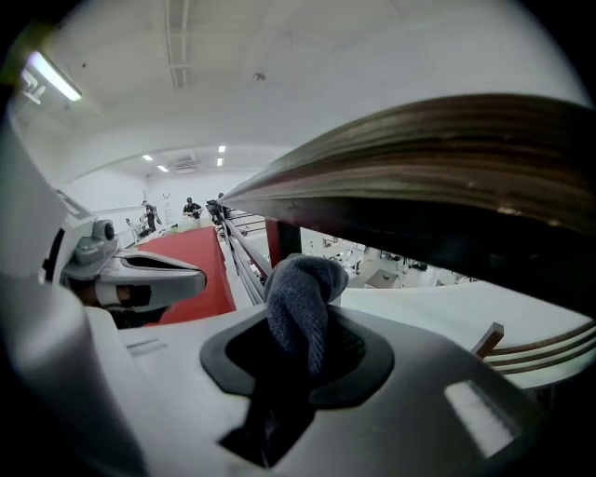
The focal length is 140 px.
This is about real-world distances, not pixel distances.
Euclidean distance point (318,103) to point (256,261) - 3.5 m
point (264,122) vs point (256,261) closest - Point (256,261)
range to point (190,162) - 5.2 m
less depth (point (389,257) vs point (318,103)) - Point (318,103)
sensor-to-point (345,115) distance - 2.8 m
